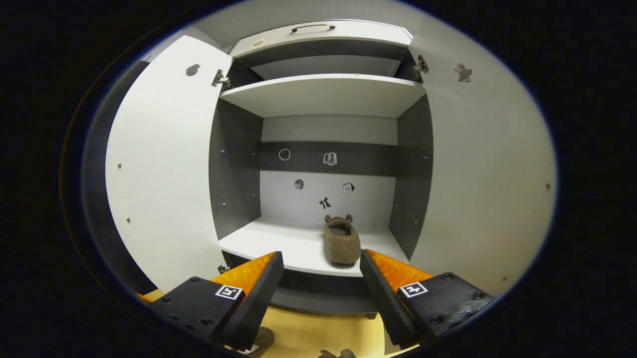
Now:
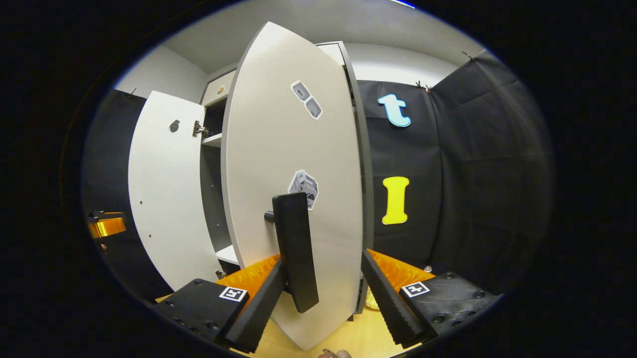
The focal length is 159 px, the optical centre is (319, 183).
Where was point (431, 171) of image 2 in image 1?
hidden
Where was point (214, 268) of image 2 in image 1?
[216, 262]
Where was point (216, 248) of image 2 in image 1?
[219, 236]
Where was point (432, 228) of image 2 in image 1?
hidden
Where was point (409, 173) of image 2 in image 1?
hidden
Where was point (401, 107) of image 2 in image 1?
hidden
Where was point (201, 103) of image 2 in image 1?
[229, 54]
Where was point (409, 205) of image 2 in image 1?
hidden
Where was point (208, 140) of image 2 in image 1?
[228, 93]
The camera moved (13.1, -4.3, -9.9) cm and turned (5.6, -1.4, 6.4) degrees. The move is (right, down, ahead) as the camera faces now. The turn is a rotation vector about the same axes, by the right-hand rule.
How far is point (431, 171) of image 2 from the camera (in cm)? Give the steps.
Same point in image 1: hidden, so can't triangulate
Estimated depth ~ 78.7 cm
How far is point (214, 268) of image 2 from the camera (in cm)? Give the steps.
Same point in image 1: (216, 262)
Lens distortion: too large to triangulate
Estimated depth ~ 38.7 cm
